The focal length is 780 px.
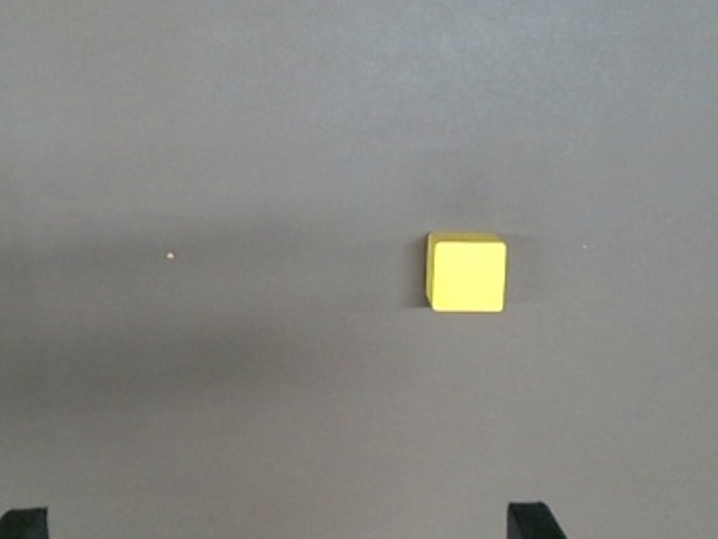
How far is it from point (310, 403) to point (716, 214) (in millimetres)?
339

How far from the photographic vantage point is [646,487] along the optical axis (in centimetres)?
63.0

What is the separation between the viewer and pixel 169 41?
55.8 cm

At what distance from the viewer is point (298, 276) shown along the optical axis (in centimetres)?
59.5

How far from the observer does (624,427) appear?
0.620 metres

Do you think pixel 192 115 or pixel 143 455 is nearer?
pixel 192 115

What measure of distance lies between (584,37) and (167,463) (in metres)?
0.457

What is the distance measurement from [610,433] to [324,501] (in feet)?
0.761

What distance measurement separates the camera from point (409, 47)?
1.836ft

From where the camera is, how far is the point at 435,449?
0.624 m

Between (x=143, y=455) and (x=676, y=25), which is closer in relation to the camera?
(x=676, y=25)

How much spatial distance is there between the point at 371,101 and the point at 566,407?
280 millimetres

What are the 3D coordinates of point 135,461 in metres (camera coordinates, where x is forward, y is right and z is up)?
(0.626, -0.180, -0.154)

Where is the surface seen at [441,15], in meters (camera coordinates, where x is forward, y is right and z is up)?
(0.555, 0.059, 0.183)

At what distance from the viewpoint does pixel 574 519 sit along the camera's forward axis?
0.636 m

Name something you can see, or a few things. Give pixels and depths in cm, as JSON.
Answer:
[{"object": "block", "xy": [467, 274], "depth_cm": 55.3}]

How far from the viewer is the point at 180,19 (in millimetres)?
555
